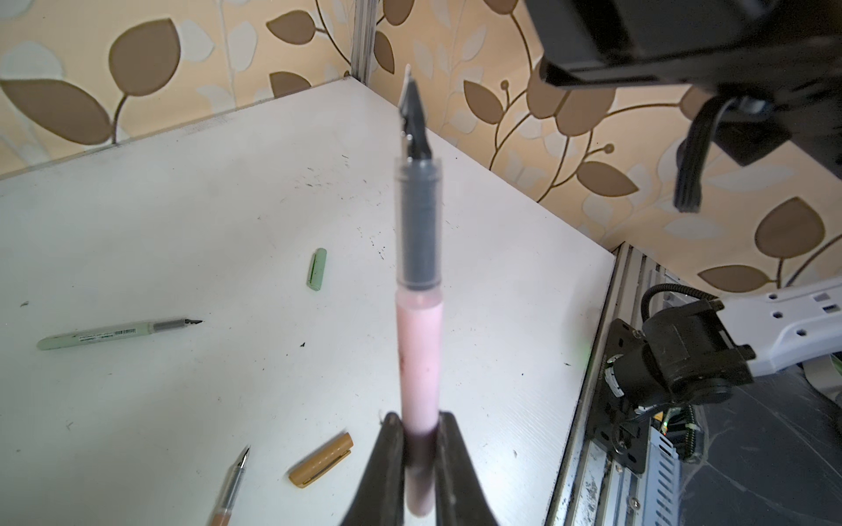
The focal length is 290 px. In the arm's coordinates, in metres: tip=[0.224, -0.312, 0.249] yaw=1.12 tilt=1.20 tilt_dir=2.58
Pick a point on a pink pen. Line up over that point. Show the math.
Pink pen: at (419, 170)
Where the gripper would land: (420, 428)
Error right in the picture: about -0.017 m
Error up in the picture: about 0.033 m
Picture right, in the arm's axes = (cos(yaw), sin(yaw)) = (cos(1.12), sin(1.12)) = (0.436, 0.900)
Picture up, in the arm's axes = (-sin(yaw), cos(yaw)) = (-0.900, 0.436)
Move = error right * picture right + error up * picture up = -0.017 * (0.436, 0.900) + 0.033 * (-0.900, 0.436) = (-0.037, -0.001) m
Target = tip + move = (0.224, -0.312) + (-0.037, -0.001) = (0.187, -0.313) m
Distance to move = sqrt((-0.037)^2 + (-0.001)^2) = 0.037 m
Lined up already (within 0.02 m)? 0.037 >= 0.02, so no
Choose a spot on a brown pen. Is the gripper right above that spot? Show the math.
Brown pen: at (232, 485)
Where the gripper would land: (420, 428)
Error right in the picture: about -0.102 m
Error up in the picture: about 0.005 m (as if seen from straight overhead; perspective puts the point's pixel below the landing spot)
Picture right, in the arm's axes = (cos(yaw), sin(yaw)) = (cos(1.12), sin(1.12)) = (0.436, 0.900)
Picture up, in the arm's axes = (-sin(yaw), cos(yaw)) = (-0.900, 0.436)
Move = error right * picture right + error up * picture up = -0.102 * (0.436, 0.900) + 0.005 * (-0.900, 0.436) = (-0.049, -0.090) m
Target = tip + move = (0.224, -0.312) + (-0.049, -0.090) = (0.175, -0.402) m
Distance to move = sqrt((-0.049)^2 + (-0.090)^2) = 0.102 m
Lined up (within 0.02 m)? 0.102 >= 0.02, so no
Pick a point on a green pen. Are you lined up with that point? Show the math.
Green pen: at (144, 327)
Where the gripper would land: (420, 428)
Error right in the picture: about -0.224 m
Error up in the picture: about 0.121 m
Picture right, in the arm's axes = (cos(yaw), sin(yaw)) = (cos(1.12), sin(1.12)) = (0.436, 0.900)
Picture up, in the arm's axes = (-sin(yaw), cos(yaw)) = (-0.900, 0.436)
Move = error right * picture right + error up * picture up = -0.224 * (0.436, 0.900) + 0.121 * (-0.900, 0.436) = (-0.207, -0.149) m
Target = tip + move = (0.224, -0.312) + (-0.207, -0.149) = (0.017, -0.461) m
Distance to move = sqrt((-0.207)^2 + (-0.149)^2) = 0.255 m
Lined up (within 0.02 m)? 0.255 >= 0.02, so no
